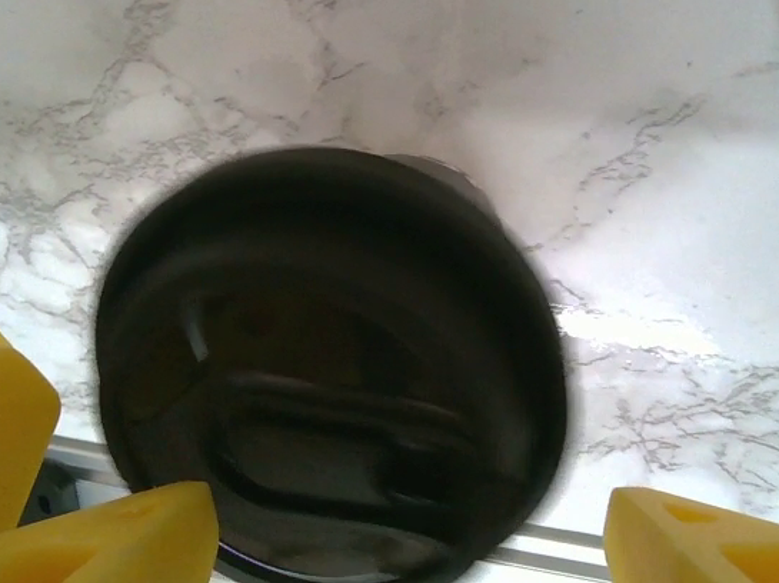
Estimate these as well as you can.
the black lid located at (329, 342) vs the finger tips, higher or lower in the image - Higher.
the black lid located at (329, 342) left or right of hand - Left.
